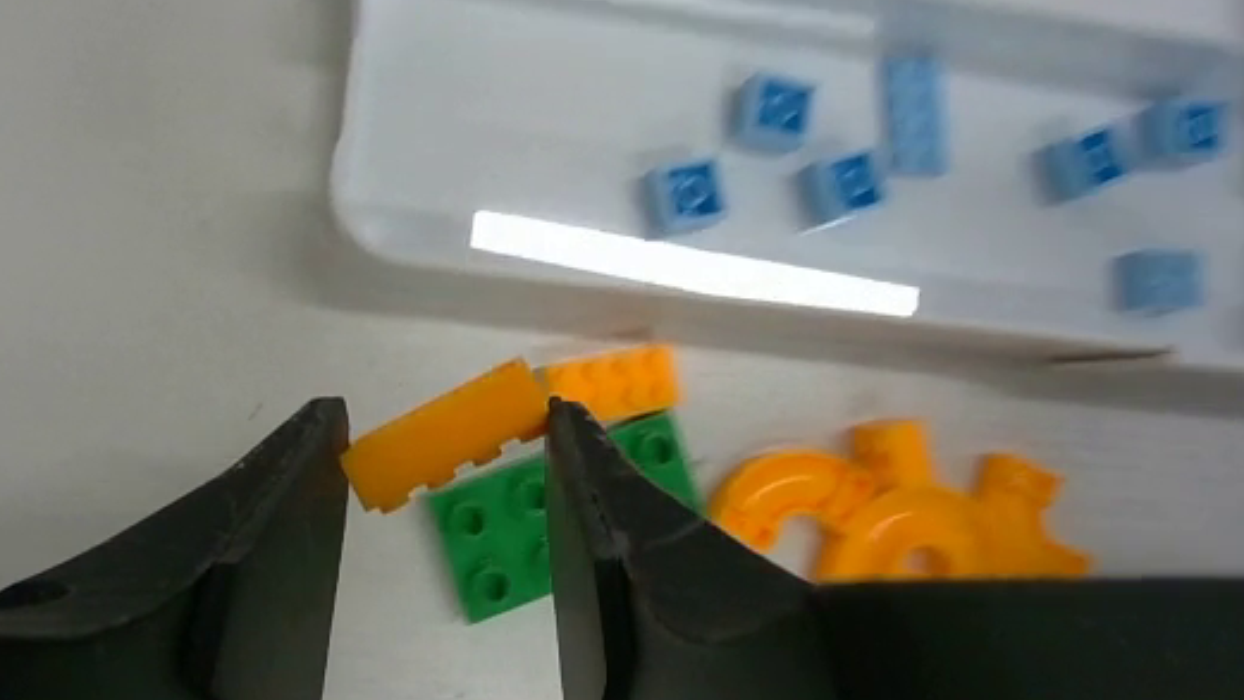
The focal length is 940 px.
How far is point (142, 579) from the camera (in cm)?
7.9
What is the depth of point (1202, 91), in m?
0.255
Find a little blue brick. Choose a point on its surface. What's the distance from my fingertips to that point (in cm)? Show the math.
Where the fingertips would meet: pixel (460, 421), depth ≈ 14.9 cm
Little blue brick: pixel (1152, 280), depth ≈ 24.6 cm
Ahead = object depth − fingertip depth = 24.6 − 14.9 = 9.7 cm
Right of the fingertips ≈ 18.0 cm
Down from the fingertips ≈ -2.6 cm
Distance = √(ahead² + right² + down²) = √(9.7² + 18.0² + (-2.6)²) = 20.6 cm
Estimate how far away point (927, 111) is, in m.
0.248
